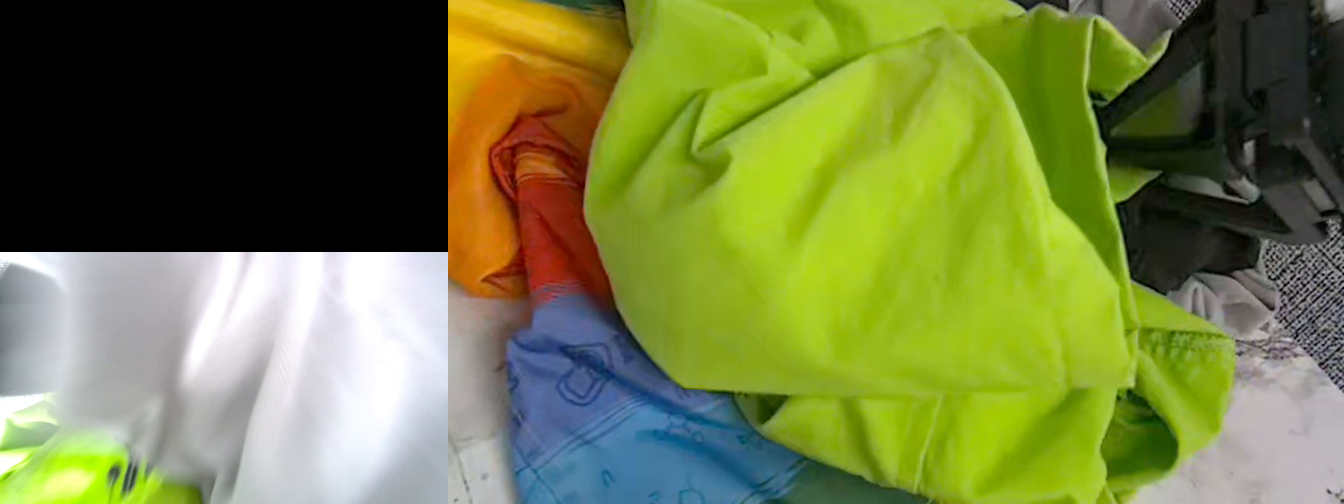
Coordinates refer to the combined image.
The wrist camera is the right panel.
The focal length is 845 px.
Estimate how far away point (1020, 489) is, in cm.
28.5
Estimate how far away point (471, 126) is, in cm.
32.5
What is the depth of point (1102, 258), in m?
0.253
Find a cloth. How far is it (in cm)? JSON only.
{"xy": [848, 231], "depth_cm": 24.5}
